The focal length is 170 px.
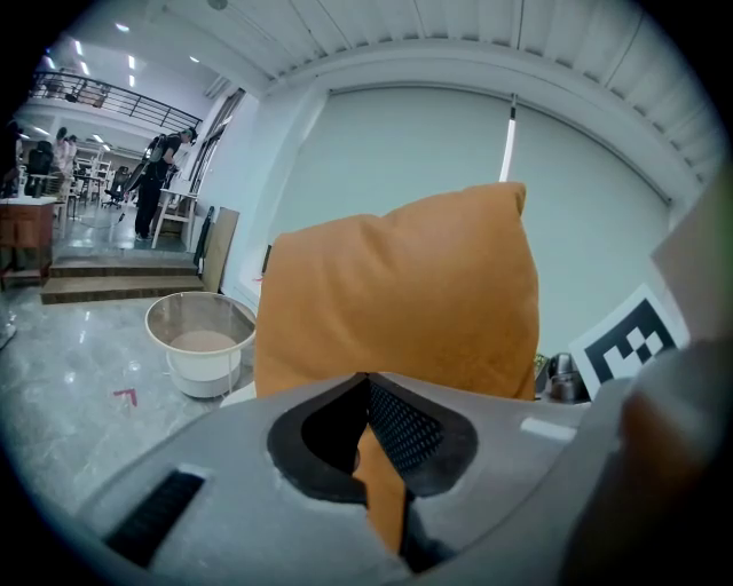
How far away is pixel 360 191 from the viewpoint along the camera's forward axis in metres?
1.163

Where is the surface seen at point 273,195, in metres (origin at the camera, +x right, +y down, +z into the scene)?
(-0.904, -0.932, 1.435)

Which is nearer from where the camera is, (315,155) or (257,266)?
(315,155)

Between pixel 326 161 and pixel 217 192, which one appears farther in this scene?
pixel 217 192

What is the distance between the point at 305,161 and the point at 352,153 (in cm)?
52.3

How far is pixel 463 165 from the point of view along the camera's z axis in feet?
2.873

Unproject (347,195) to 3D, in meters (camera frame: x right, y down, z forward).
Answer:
(-0.140, -0.727, 1.206)

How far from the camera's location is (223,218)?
1.634 meters

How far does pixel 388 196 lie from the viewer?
3.552ft

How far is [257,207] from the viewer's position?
4.488 ft

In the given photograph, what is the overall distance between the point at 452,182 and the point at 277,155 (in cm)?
153.6

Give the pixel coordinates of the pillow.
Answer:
(400, 299)

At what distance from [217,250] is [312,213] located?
4.556 ft

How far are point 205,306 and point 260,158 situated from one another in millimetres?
1541

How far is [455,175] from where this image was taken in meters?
0.903

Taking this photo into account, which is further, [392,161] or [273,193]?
[273,193]

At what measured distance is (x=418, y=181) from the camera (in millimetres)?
997

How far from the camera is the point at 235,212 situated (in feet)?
5.017
